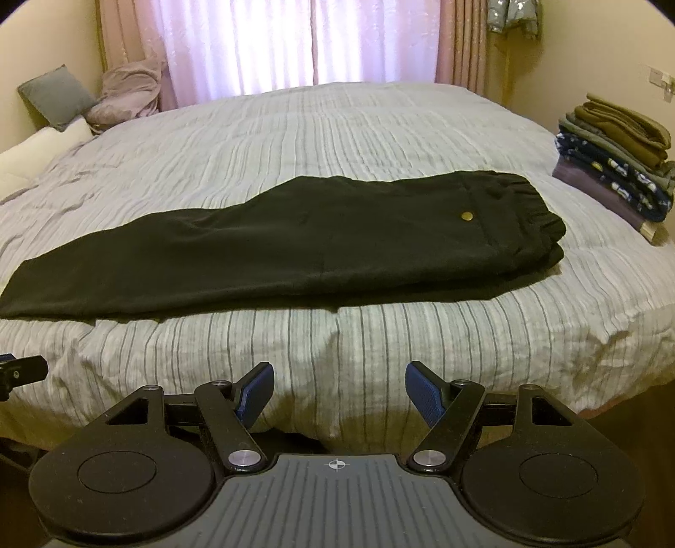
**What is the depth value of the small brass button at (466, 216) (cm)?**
36 cm.

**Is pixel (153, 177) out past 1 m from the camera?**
No.

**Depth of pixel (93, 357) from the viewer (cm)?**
26 cm.

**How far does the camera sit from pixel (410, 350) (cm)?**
26 cm.

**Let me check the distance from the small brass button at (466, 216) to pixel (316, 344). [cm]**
25 cm.

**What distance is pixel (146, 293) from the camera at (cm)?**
30 cm.

